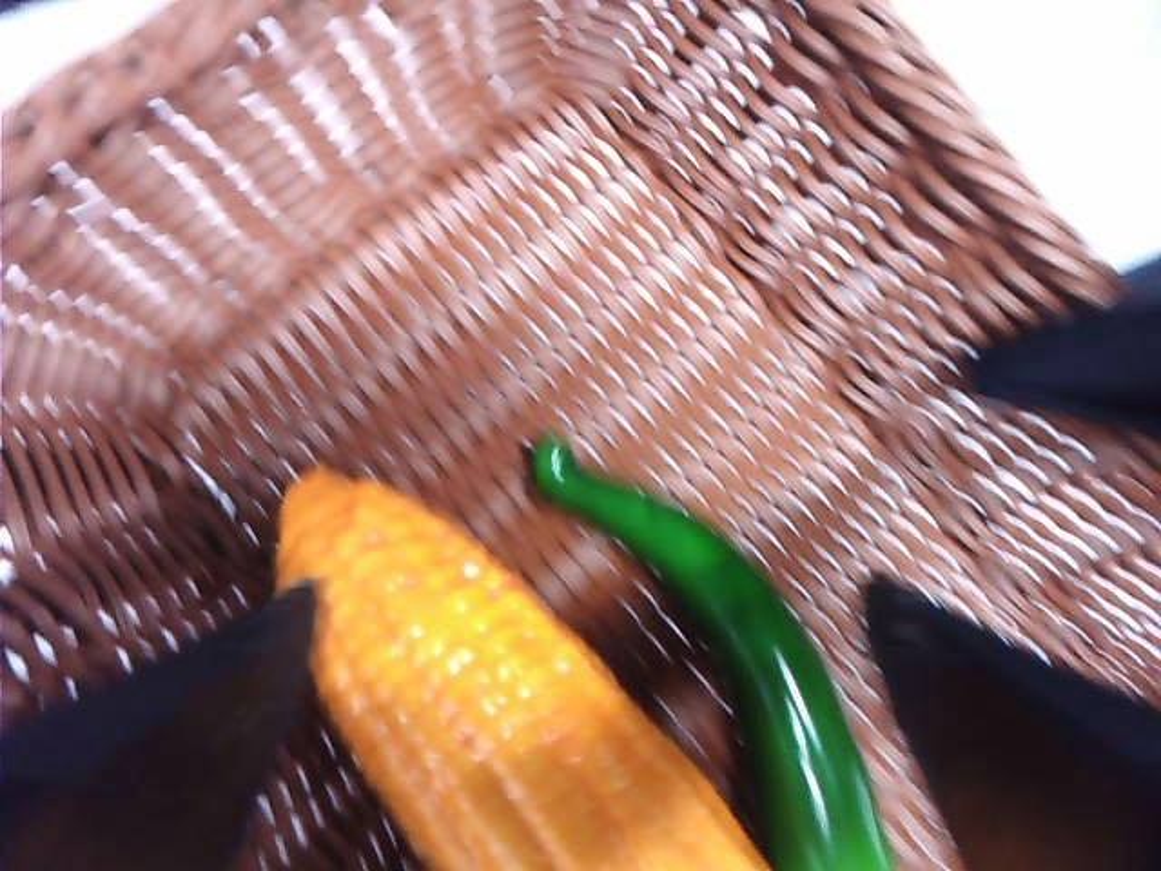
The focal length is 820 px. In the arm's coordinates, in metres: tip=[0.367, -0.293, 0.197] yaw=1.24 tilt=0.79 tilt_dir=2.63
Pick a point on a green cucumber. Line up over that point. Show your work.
Green cucumber: at (753, 625)
Going straight down, the gripper lands at: (584, 651)
Offset right in the image ≈ 0.043 m
Offset up in the image ≈ 0.011 m
Image right, in the arm's axes = (cos(yaw), sin(yaw)) = (cos(1.24), sin(1.24)) = (0.325, 0.946)
Image up, in the arm's axes = (-sin(yaw), cos(yaw)) = (-0.946, 0.325)
Move = offset right × image right + offset up × image up = 0.043 × (0.325, 0.946) + 0.011 × (-0.946, 0.325) = (0.004, 0.044) m
New position = tip + move = (0.367, -0.293) + (0.004, 0.044) = (0.371, -0.249) m
Distance to move = √(0.004² + 0.044²) = 0.044 m
Lined up already (within 0.02 m)? 0.044 ≥ 0.02, so no
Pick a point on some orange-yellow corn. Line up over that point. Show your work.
Orange-yellow corn: at (492, 706)
Going straight down, the gripper lands at: (584, 651)
Offset right in the image ≈ -0.016 m
Offset up in the image ≈ -0.010 m
Image right, in the arm's axes = (cos(yaw), sin(yaw)) = (cos(1.24), sin(1.24)) = (0.325, 0.946)
Image up, in the arm's axes = (-sin(yaw), cos(yaw)) = (-0.946, 0.325)
Move = offset right × image right + offset up × image up = -0.016 × (0.325, 0.946) + (-0.010) × (-0.946, 0.325) = (0.004, -0.018) m
New position = tip + move = (0.367, -0.293) + (0.004, -0.018) = (0.371, -0.311) m
Distance to move = √(0.004² + (-0.018)²) = 0.018 m
Lined up already (within 0.02 m)? 0.018 < 0.02, so yes
